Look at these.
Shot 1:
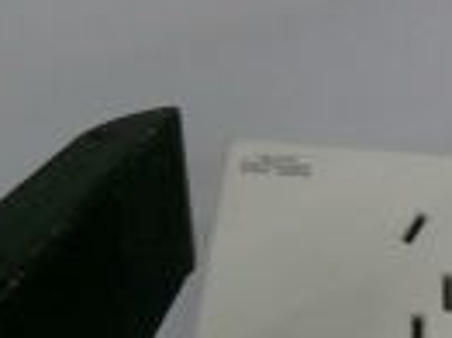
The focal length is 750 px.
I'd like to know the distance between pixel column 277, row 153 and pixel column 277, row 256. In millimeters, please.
25 mm
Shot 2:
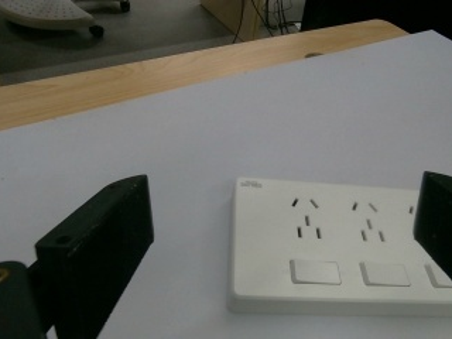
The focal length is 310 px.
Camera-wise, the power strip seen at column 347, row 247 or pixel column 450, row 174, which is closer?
The power strip seen at column 347, row 247
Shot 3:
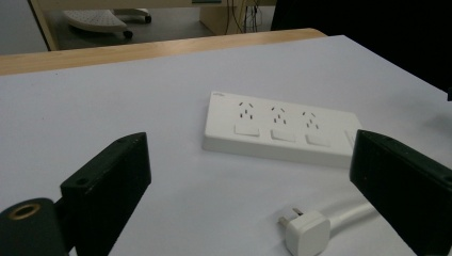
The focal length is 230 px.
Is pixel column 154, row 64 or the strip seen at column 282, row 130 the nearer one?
The strip seen at column 282, row 130
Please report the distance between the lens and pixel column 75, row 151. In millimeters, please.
244 mm
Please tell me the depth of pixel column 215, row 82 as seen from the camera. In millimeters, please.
379 mm
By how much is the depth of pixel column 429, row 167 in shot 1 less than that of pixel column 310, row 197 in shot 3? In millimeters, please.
88 mm
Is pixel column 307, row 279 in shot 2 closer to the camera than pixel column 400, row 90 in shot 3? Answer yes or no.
Yes
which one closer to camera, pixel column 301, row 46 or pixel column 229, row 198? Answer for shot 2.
Pixel column 229, row 198
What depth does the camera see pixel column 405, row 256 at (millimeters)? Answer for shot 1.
153 mm
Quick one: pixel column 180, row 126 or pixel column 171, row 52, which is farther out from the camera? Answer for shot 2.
Pixel column 171, row 52
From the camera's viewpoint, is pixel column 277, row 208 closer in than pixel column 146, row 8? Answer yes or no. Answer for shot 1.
Yes
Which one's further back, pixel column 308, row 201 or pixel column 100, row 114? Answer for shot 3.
Pixel column 100, row 114
